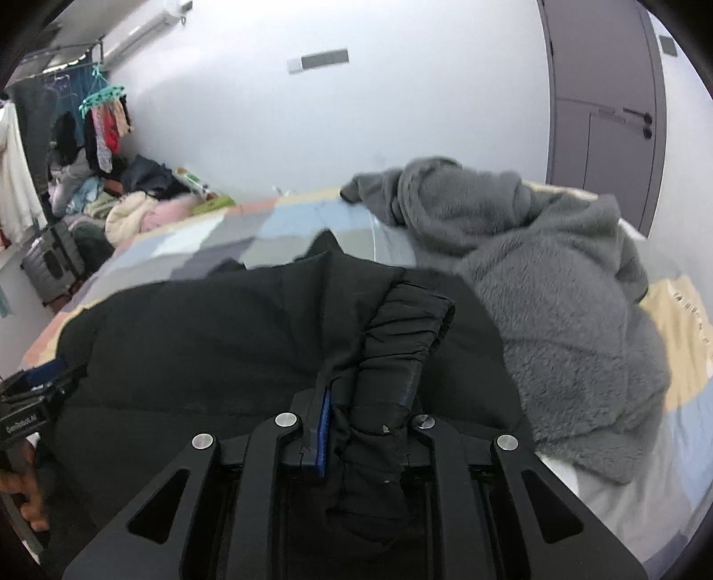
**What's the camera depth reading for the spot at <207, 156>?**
Around 1402 mm.

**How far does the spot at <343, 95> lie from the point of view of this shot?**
Around 1188 mm.

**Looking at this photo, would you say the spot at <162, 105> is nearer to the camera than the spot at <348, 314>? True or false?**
False.

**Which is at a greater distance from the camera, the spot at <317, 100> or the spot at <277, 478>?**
The spot at <317, 100>.

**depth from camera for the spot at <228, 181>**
Around 1516 mm.

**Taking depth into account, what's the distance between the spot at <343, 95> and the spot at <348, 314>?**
Around 1539 mm.

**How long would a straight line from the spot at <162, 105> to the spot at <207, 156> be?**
Around 566 mm.

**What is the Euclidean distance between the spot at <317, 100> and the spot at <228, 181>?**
Around 757 mm.

